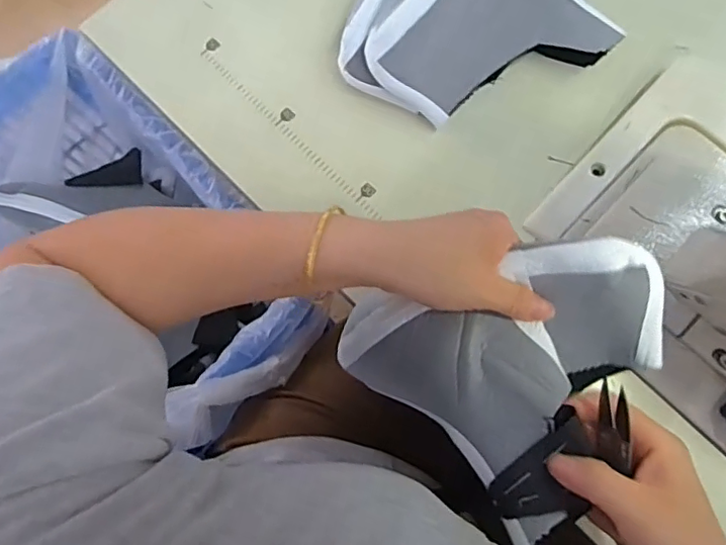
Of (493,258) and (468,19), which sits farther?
(468,19)

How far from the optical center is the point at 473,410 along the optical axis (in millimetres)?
349

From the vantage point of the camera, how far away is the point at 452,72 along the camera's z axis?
472mm

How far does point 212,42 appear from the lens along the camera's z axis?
0.515 meters

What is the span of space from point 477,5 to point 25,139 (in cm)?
58.8

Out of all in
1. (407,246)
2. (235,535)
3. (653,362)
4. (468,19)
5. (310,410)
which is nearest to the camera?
(235,535)

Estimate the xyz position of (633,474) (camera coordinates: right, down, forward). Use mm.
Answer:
(155, 116, 321)

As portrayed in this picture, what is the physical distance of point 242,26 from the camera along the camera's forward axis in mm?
520

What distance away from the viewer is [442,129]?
481 millimetres

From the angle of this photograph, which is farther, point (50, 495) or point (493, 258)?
point (493, 258)

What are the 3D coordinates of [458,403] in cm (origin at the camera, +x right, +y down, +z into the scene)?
(6.0, 8.2, 35.4)

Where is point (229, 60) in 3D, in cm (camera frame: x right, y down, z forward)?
(-12.0, -19.1, 51.2)

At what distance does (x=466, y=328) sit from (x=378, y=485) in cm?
11.5

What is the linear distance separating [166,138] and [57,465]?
0.525 m

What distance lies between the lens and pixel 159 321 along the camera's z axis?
35.4cm

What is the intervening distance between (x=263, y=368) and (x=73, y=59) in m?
0.449

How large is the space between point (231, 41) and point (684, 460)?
0.480 meters

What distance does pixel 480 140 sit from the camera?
1.581 feet

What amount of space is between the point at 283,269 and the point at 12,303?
0.466 ft

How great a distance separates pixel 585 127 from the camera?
470 millimetres

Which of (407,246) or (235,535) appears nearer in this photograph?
(235,535)

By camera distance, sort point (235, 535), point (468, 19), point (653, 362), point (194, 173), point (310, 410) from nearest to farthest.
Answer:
point (235, 535) < point (653, 362) < point (468, 19) < point (310, 410) < point (194, 173)

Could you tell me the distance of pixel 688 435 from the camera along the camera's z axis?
41.2cm
